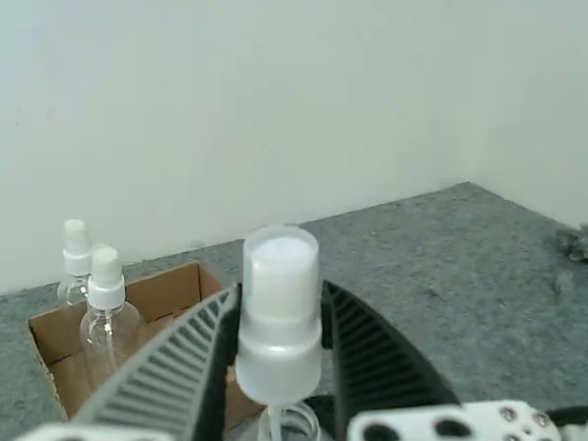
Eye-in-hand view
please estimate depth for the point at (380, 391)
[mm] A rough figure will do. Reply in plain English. Depth: 88 millimeters.
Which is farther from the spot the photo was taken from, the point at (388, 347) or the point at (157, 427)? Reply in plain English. The point at (388, 347) is further.
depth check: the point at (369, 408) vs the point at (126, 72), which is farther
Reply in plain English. The point at (126, 72), it's more distant.
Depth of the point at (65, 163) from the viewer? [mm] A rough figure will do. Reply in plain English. Looks like 462 millimeters.
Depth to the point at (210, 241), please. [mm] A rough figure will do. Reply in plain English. It's roughly 592 millimeters from the lens.
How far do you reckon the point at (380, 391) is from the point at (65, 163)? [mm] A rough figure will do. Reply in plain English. Looks like 460 millimeters.
